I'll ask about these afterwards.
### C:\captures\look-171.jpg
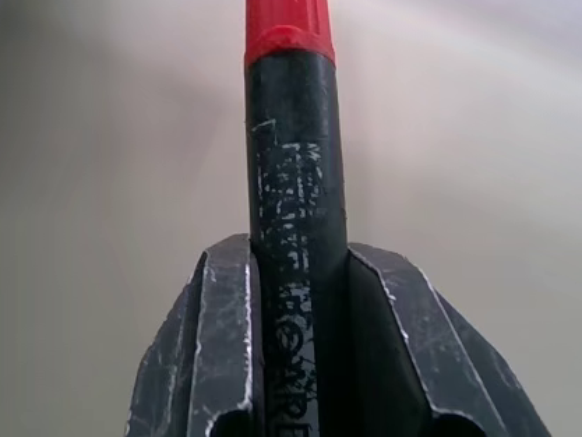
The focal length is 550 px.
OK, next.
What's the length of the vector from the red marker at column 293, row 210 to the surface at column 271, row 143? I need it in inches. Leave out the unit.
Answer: 0.5
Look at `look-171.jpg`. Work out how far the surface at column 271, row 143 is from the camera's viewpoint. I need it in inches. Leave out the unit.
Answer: 3.6
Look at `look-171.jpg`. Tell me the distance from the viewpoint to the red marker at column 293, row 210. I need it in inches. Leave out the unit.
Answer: 3.4
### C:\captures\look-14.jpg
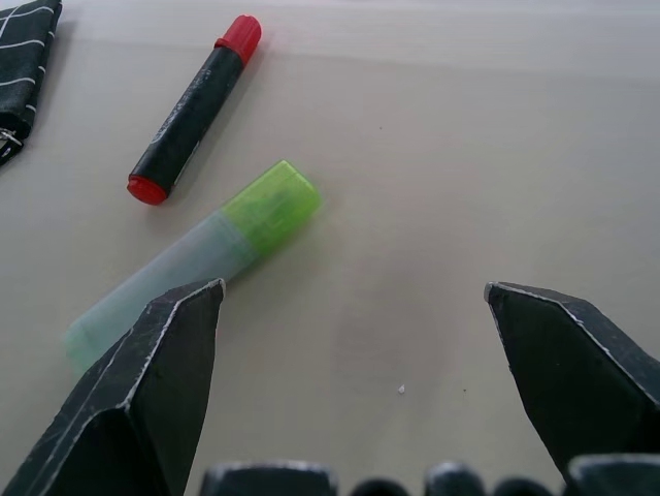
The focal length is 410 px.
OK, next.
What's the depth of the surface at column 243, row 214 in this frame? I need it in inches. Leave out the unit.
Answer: 6.4
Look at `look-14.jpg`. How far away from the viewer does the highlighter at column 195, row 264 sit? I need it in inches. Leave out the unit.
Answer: 6.3
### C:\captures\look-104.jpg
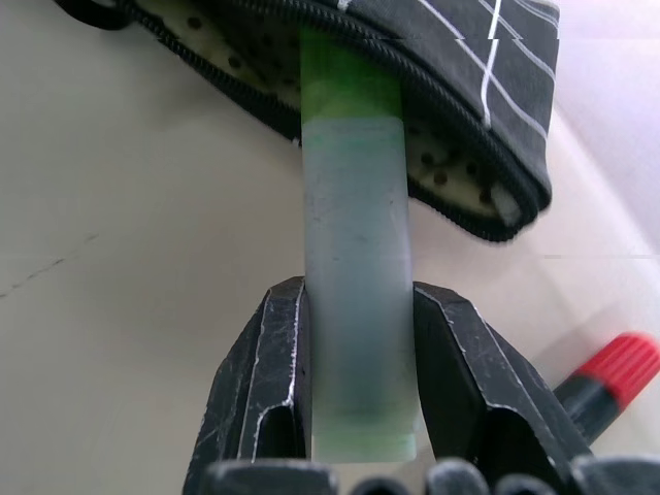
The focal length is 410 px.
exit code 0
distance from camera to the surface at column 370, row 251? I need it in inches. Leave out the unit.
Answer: 3.4
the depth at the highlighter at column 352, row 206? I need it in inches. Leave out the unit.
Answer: 3.4
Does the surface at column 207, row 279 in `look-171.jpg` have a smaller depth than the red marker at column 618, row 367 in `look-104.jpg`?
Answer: yep
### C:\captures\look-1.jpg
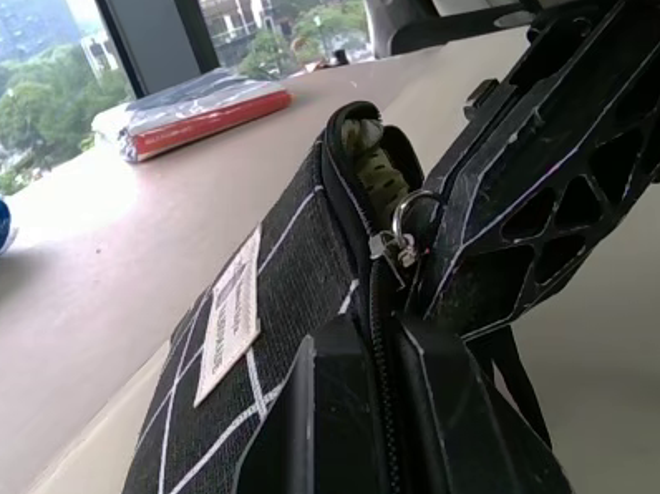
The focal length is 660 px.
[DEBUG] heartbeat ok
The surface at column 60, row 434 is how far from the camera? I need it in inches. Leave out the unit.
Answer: 9.6
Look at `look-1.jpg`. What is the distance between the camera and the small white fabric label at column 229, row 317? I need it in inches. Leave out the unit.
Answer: 6.6
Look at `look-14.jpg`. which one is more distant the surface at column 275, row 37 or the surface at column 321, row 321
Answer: surface at column 275, row 37
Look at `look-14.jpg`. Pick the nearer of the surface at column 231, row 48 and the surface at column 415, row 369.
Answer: surface at column 415, row 369
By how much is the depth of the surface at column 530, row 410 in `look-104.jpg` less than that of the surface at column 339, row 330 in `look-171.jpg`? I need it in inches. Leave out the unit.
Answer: 1.0
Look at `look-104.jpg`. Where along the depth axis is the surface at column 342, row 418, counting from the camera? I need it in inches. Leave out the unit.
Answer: 3.3
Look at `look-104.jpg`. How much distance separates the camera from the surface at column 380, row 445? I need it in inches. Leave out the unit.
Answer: 3.3
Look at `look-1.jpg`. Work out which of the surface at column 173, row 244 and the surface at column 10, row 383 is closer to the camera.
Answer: surface at column 10, row 383
